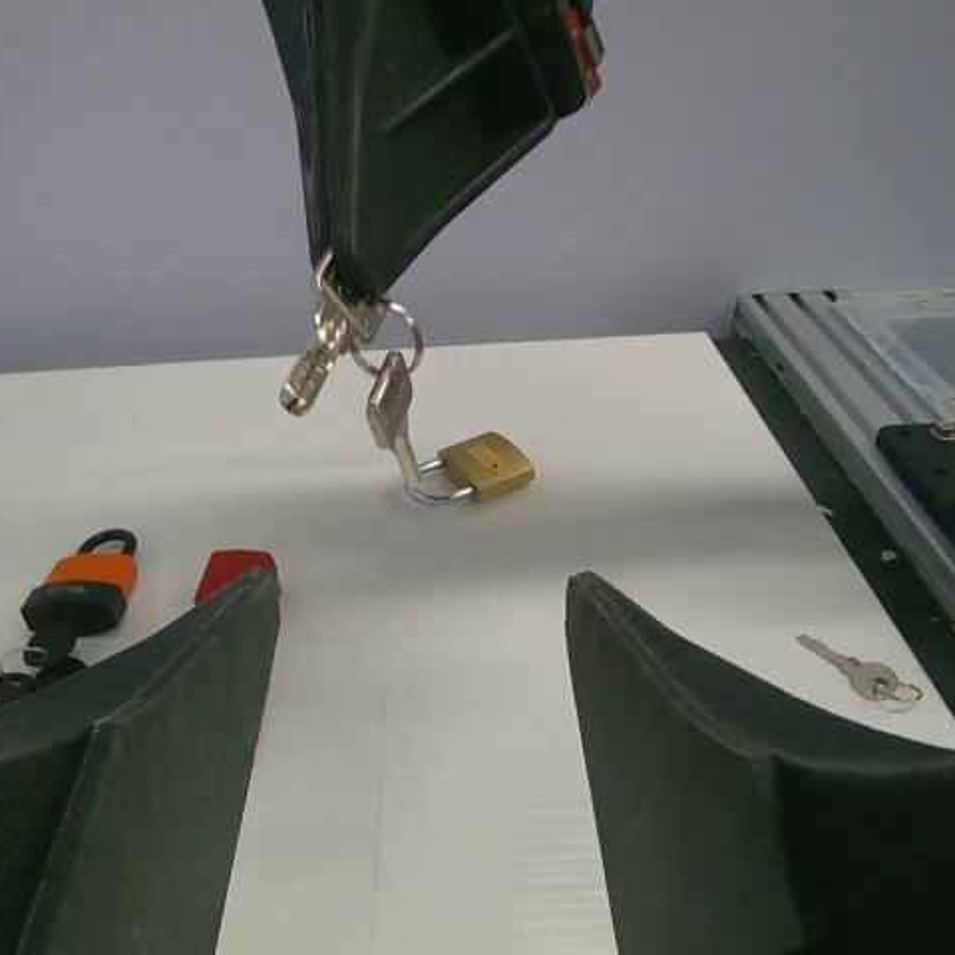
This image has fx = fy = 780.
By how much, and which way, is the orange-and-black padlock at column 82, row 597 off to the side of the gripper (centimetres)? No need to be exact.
left: 17 cm

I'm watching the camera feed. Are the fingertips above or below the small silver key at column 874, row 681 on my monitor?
above

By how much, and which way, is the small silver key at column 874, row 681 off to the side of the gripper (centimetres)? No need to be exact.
right: 19 cm

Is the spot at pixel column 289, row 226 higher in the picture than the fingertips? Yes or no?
yes

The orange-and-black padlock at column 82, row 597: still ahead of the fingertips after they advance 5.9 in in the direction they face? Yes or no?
no

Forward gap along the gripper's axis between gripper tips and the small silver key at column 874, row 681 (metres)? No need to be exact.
0.07 m

